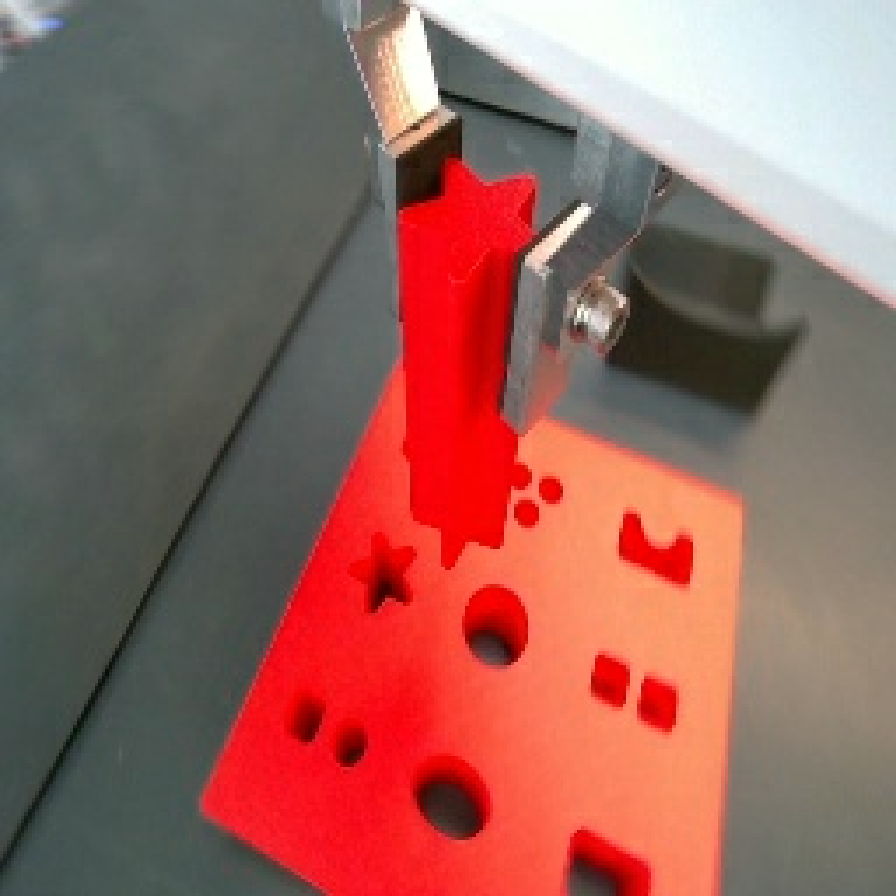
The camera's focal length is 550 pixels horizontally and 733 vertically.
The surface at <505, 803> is 0.049 metres above the table.
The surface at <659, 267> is 0.016 metres above the table.
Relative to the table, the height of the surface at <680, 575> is 0.035 metres.
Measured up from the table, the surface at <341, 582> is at 0.049 metres.
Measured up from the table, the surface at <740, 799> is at 0.000 metres.
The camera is 0.331 metres above the table.
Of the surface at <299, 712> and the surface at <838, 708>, the surface at <838, 708> is lower.
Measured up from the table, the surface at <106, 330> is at 0.078 metres.
